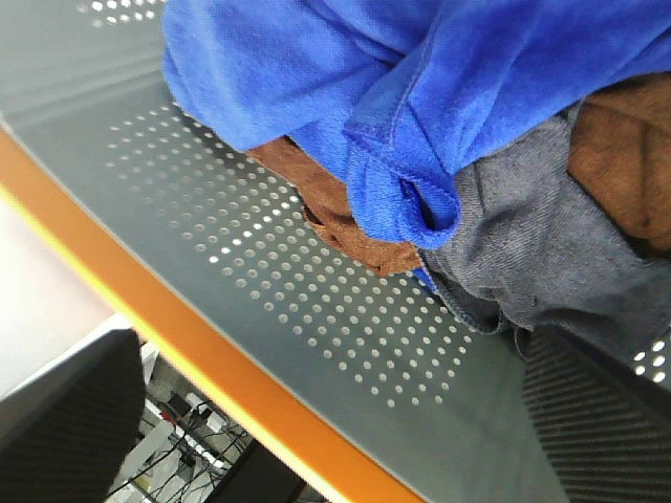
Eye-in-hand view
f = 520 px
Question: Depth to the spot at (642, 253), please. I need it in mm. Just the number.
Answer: 248

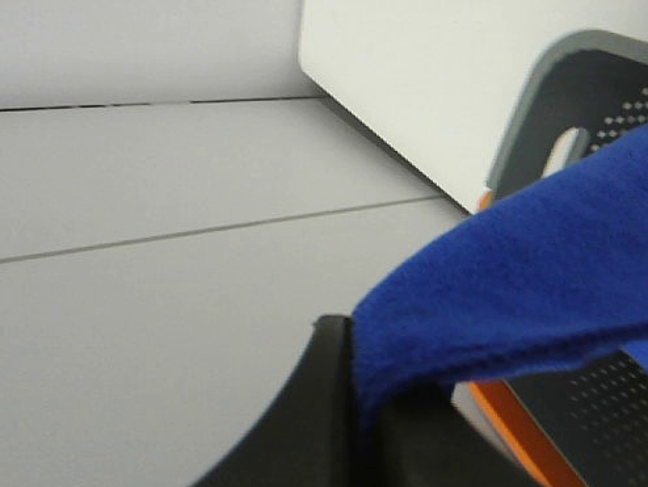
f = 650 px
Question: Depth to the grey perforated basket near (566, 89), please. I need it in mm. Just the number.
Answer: 380

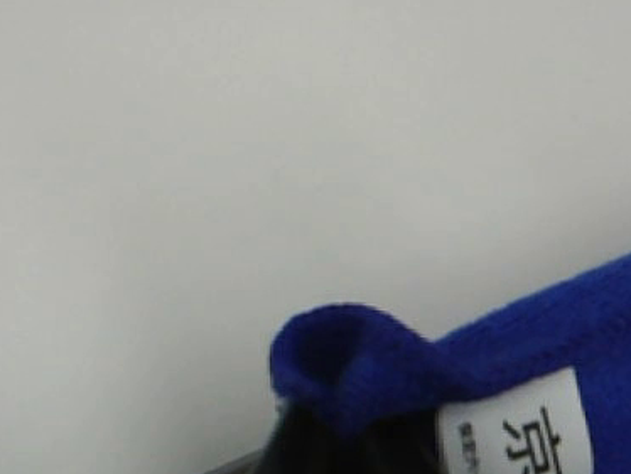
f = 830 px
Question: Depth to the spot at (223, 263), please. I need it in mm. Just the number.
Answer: 208

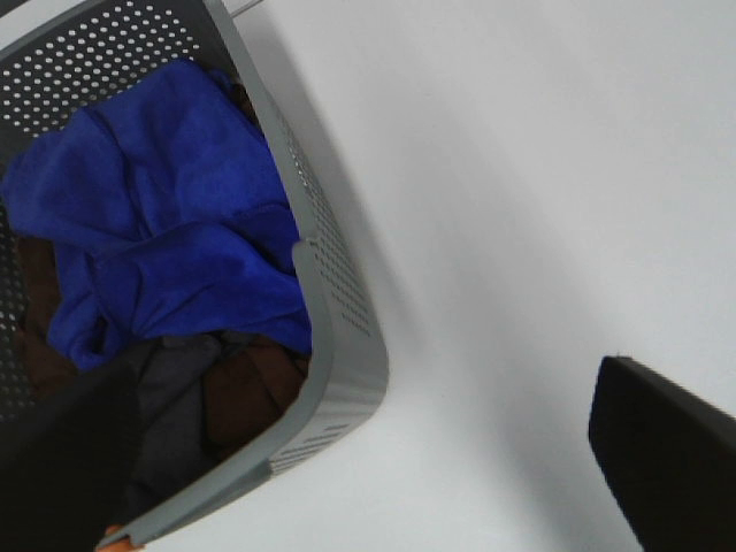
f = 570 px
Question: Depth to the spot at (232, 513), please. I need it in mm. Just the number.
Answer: 426

